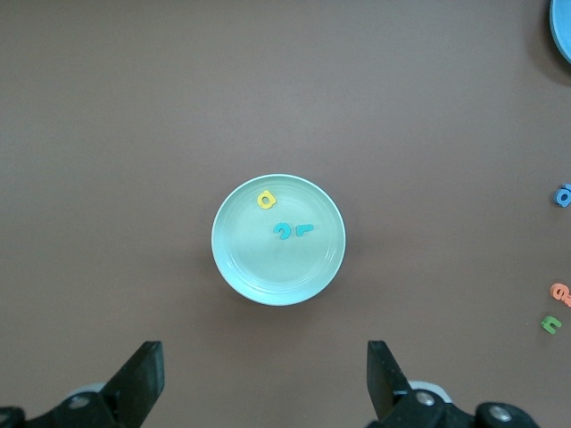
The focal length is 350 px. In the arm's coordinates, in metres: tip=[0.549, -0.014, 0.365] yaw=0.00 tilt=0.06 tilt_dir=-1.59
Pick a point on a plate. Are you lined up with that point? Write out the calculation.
Plate: at (278, 229)
Going straight down, the gripper lands at: (281, 222)
Error right in the image ≈ -0.005 m
Error up in the image ≈ -0.011 m
Image right, in the arm's axes = (cos(yaw), sin(yaw)) = (cos(0.00), sin(0.00)) = (1.000, 0.000)
Image up, in the arm's axes = (-sin(yaw), cos(yaw)) = (0.000, 1.000)
Move = error right * image right + error up * image up = -0.005 * (1.000, 0.000) + (-0.011) * (0.000, 1.000) = (-0.005, -0.011) m
New position = tip + move = (0.549, -0.014) + (-0.005, -0.011) = (0.544, -0.025) m
Distance to move = sqrt((-0.005)^2 + (-0.011)^2) = 0.012 m
Lined up (within 0.02 m)? 0.012 < 0.02, so yes
